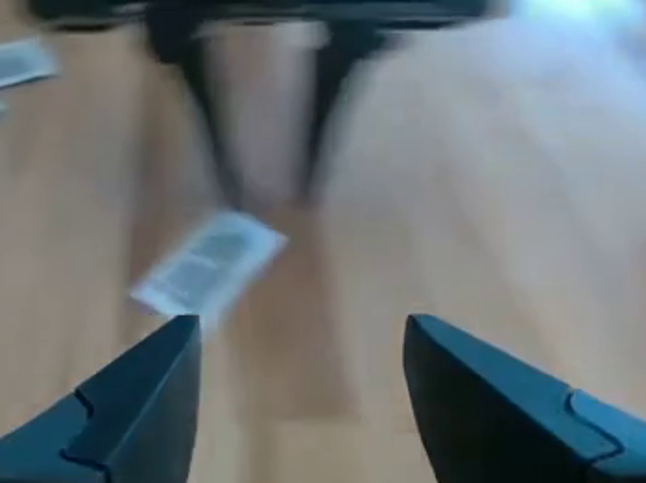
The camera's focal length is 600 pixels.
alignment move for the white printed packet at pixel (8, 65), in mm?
142 to the left, then 29 up
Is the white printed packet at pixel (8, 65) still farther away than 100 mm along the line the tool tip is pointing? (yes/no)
yes
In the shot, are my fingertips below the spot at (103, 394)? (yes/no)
no
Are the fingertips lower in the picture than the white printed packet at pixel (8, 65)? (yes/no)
yes
